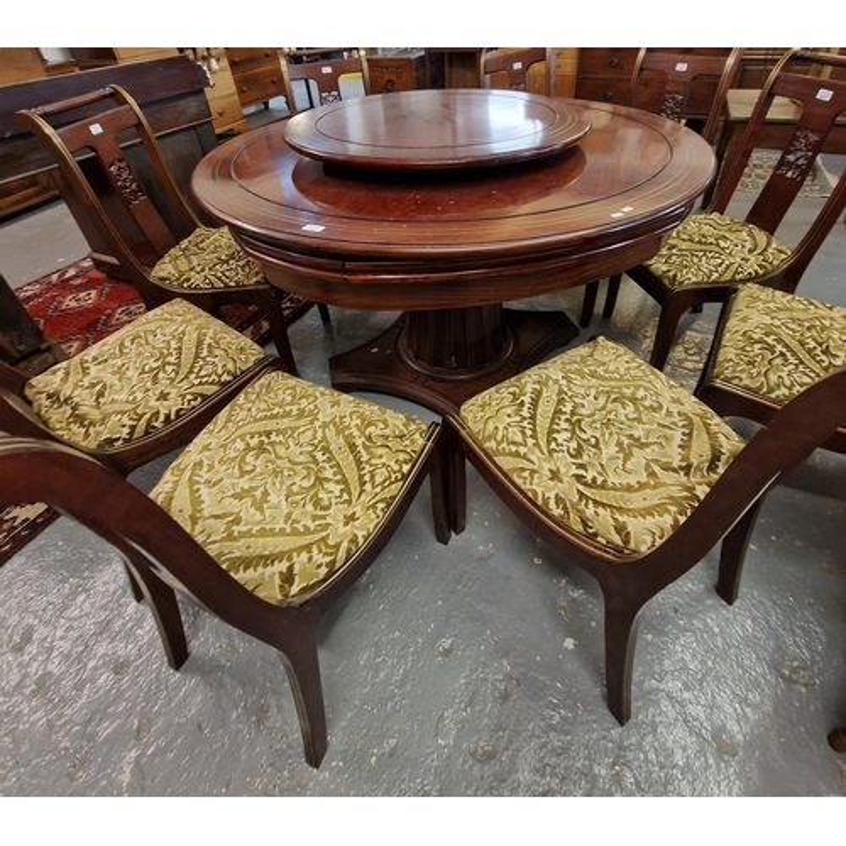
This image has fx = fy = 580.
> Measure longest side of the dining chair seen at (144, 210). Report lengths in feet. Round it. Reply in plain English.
I'd guess 3 feet.
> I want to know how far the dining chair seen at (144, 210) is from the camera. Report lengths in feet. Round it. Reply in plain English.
About 5 feet.
